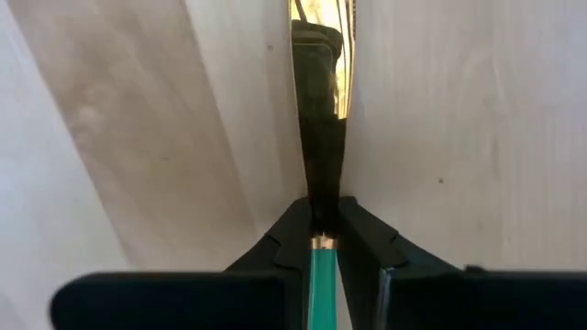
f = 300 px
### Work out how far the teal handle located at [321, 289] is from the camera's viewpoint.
10.1 cm

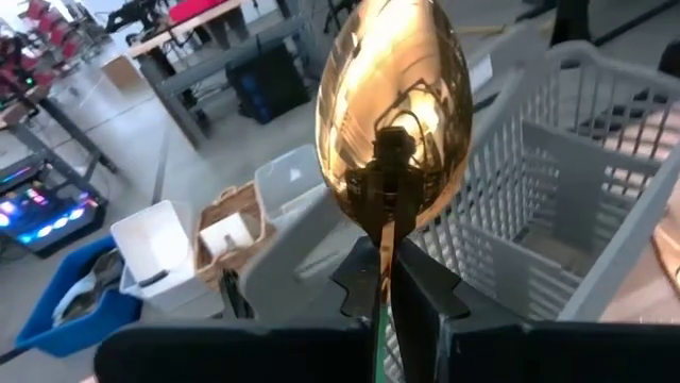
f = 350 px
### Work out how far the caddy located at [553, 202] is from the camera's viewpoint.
29.7 cm

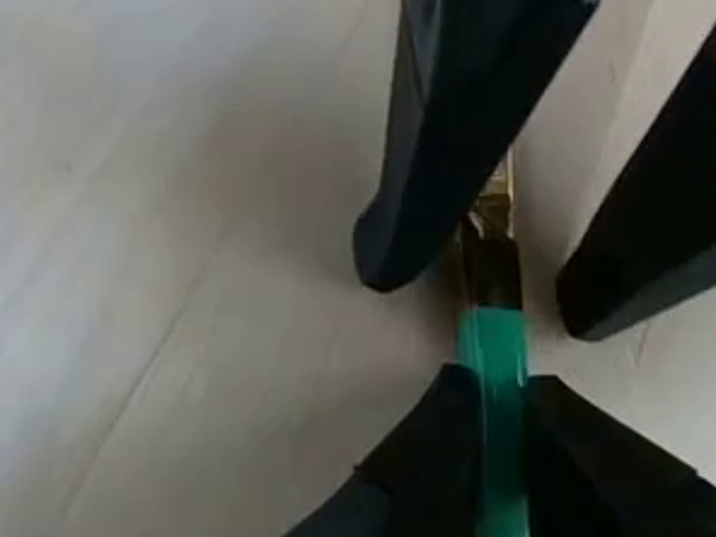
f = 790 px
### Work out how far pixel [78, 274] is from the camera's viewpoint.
9.0 cm

